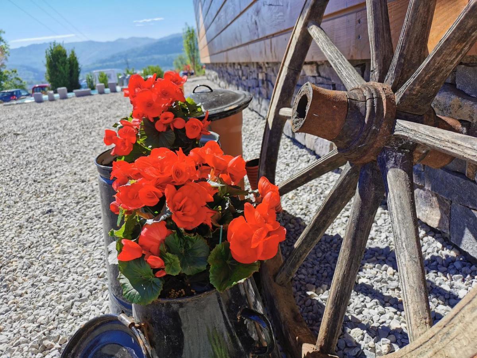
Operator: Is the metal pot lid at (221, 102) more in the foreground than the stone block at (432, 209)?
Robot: no
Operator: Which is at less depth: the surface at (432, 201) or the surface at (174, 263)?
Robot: the surface at (174, 263)
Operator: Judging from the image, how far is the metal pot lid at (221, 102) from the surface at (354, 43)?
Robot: 1.7 feet
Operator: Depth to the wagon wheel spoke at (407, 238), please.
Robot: 3.4 feet
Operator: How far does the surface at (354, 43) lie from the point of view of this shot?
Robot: 5.6 feet
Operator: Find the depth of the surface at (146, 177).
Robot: 3.4 feet
